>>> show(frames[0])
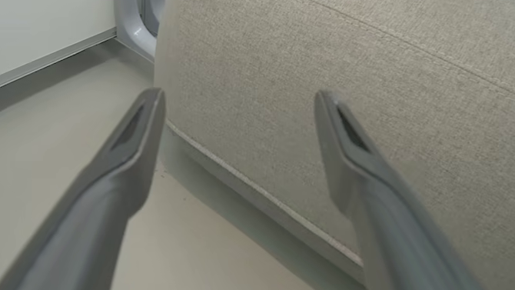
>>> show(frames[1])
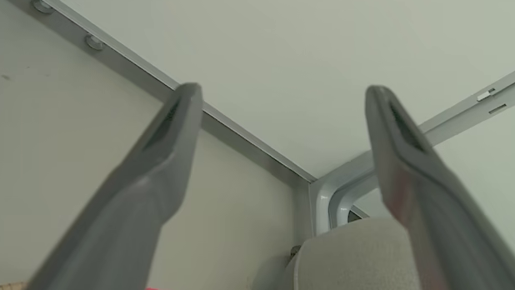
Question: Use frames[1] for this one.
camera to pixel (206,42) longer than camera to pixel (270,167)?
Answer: no

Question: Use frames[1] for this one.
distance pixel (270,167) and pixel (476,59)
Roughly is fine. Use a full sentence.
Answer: The actual distance between pixel (270,167) and pixel (476,59) is close to 0.54 metres.

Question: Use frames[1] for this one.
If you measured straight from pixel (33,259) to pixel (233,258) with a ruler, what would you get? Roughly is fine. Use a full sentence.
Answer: In the real scene, pixel (33,259) and pixel (233,258) are separated by 0.37 metres, point to point.

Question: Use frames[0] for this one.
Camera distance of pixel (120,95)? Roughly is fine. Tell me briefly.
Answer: Pixel (120,95) lies at roughly 0.69 metres from the camera.

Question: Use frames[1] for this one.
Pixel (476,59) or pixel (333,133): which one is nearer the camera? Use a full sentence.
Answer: Of pixel (476,59) and pixel (333,133), nearest the camera position is pixel (476,59).

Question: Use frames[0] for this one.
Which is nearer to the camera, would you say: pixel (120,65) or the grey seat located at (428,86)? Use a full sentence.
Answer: Weighing pixel (120,65) against the grey seat located at (428,86) for camera distance, the nearer is the grey seat located at (428,86).

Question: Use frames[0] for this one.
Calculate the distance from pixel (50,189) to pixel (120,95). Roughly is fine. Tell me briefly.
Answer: The distance from pixel (50,189) to pixel (120,95) is 0.23 metres.

